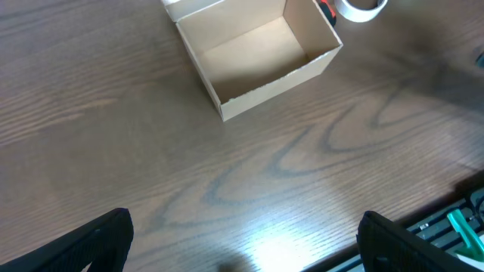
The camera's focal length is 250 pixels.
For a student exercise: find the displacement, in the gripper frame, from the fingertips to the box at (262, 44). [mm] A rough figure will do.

34 mm to the right, 27 mm up and 397 mm forward in the hand's frame.

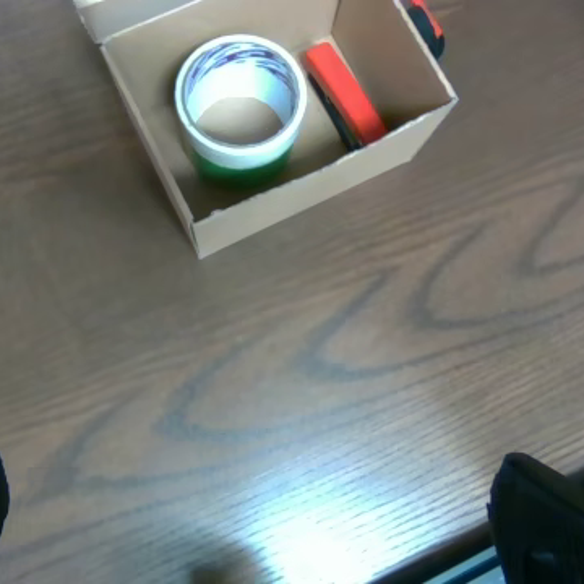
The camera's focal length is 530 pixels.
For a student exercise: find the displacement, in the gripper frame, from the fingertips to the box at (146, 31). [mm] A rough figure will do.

65 mm to the left, 74 mm up and 317 mm forward in the hand's frame.

